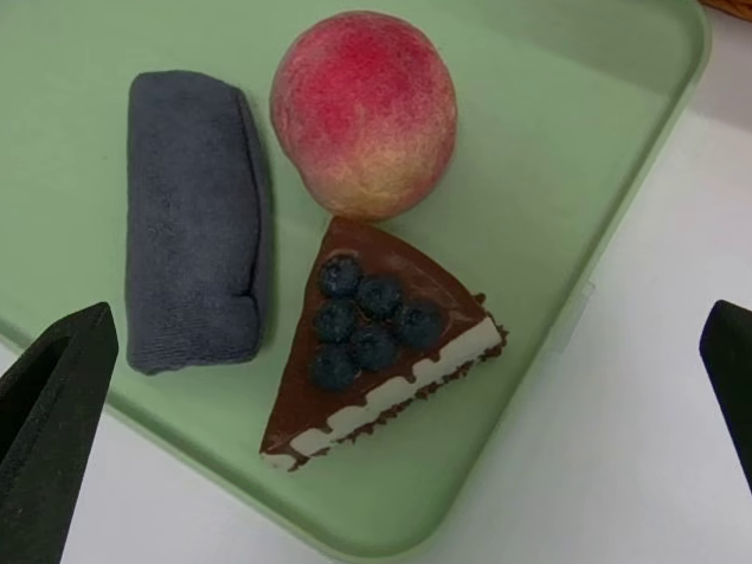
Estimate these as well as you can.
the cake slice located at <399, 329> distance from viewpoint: 258 millimetres
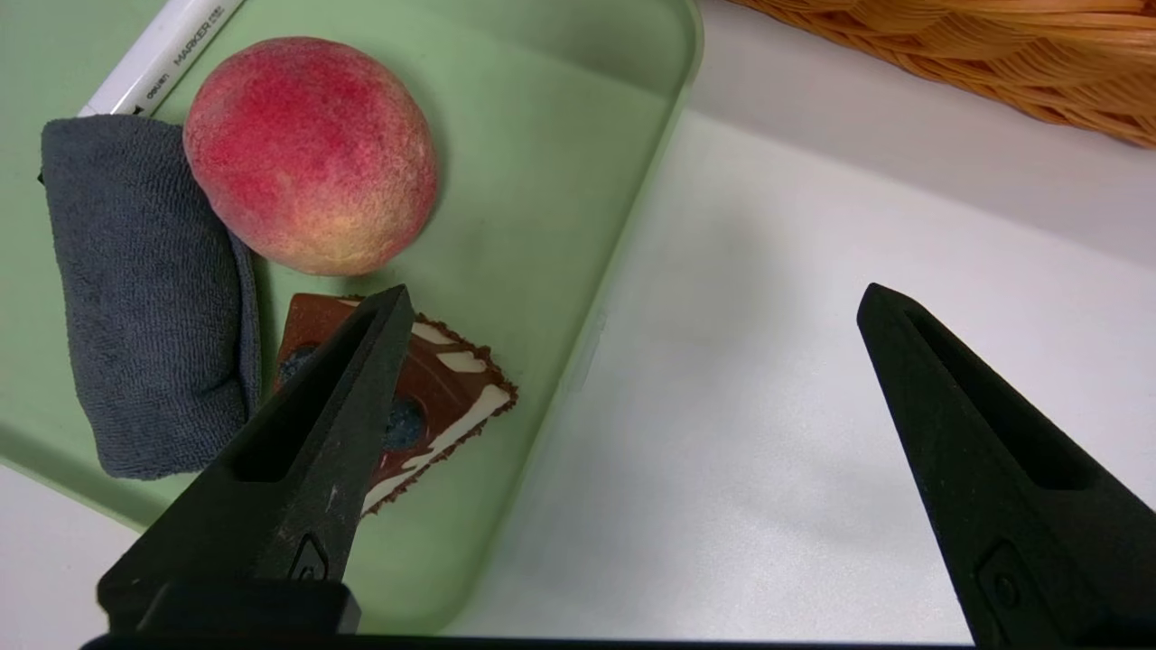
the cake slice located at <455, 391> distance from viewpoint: 177 millimetres
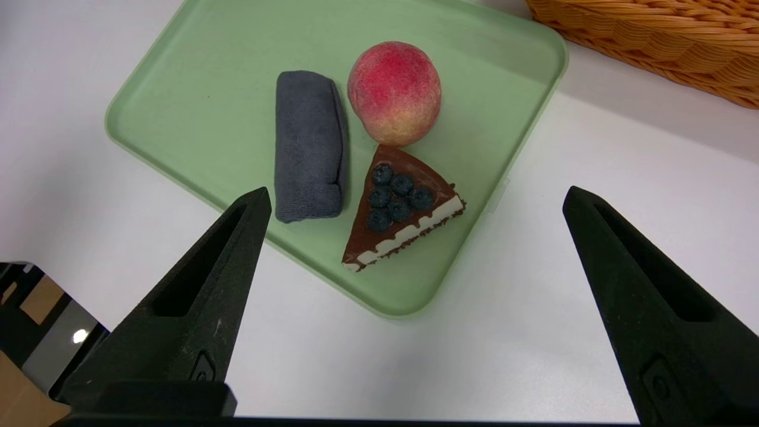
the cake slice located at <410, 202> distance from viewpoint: 262 millimetres
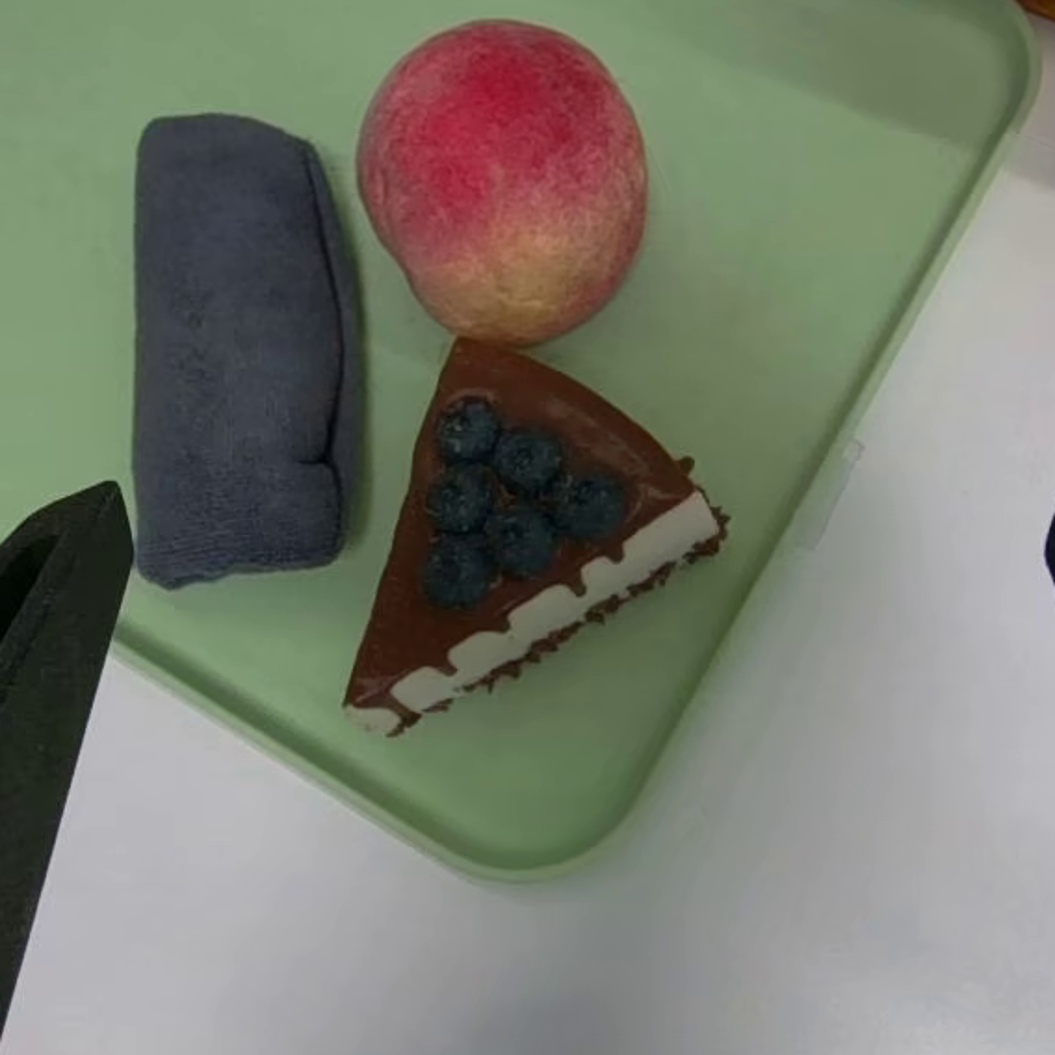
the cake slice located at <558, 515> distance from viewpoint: 261 millimetres
